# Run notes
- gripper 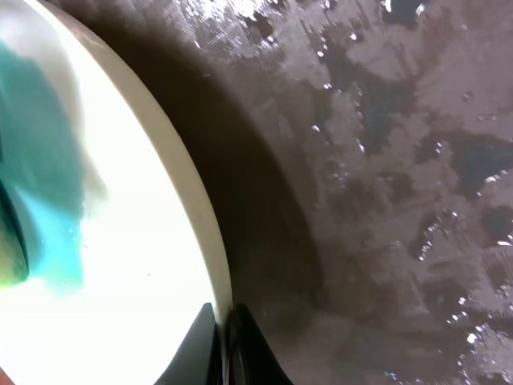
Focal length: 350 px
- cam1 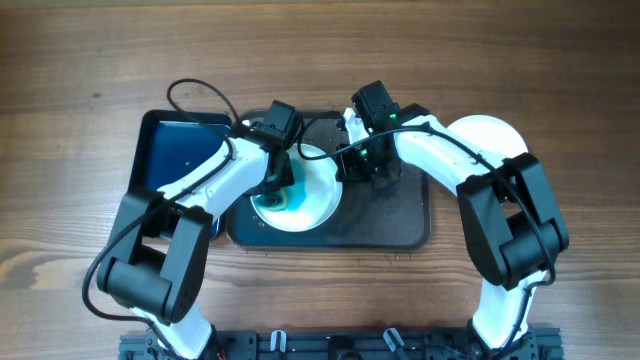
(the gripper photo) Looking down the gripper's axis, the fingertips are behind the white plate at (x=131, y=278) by 0.030 m.
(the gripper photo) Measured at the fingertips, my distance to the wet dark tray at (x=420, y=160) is 0.063 m.
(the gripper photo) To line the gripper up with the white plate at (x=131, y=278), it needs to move 0.034 m left.
